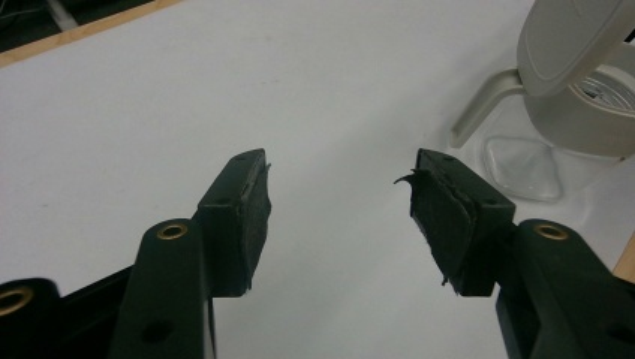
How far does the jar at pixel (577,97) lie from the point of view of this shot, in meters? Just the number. 0.19
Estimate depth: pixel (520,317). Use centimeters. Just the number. 7
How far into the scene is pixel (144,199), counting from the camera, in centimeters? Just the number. 25
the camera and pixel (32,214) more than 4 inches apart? yes
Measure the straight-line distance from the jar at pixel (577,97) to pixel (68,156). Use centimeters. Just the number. 36
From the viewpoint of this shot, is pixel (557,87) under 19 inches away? yes
